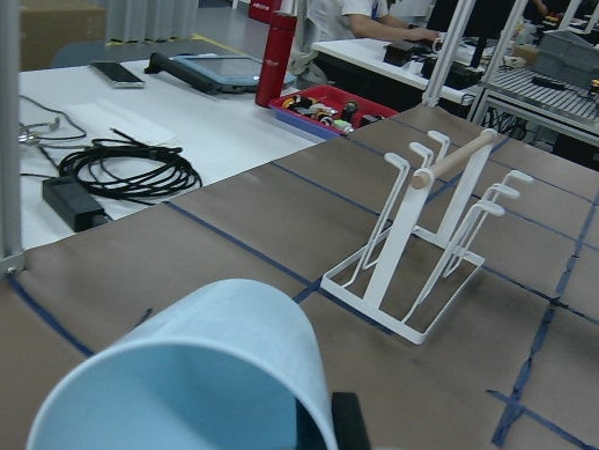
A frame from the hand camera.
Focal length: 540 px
- how much behind the point at (260,401) is the point at (405,45)
In centimetres, please.
- 198.2 centimetres farther.
- camera to the point at (581,119) distance pls
In centimetres, please.
- Close to 167.2 centimetres.
- For this photo, is the point at (526,271) or the point at (65,244) closer to the camera?
- Going with the point at (65,244).
- How far into the scene is the point at (365,63), counting from the camera in centimetres?
- Its depth is about 209.3 centimetres.
- depth of the point at (356,333)
In centimetres, please.
- About 56.3 centimetres.
